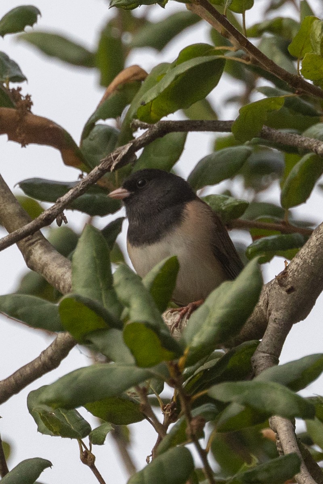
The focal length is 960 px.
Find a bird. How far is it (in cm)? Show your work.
Position in the image: (177, 235)
Opposite edges: (131, 174), (214, 287)
Apparent span = sqrt((214 - 131)^2 + (287 - 174)^2) = 140 px
True span: about 7.8 cm
Depth = focal length * true span / apparent span = 960 * 7.8 / 140 = 53.5 cm
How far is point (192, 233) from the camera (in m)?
0.522
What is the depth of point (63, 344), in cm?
42.6
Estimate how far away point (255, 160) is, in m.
0.554
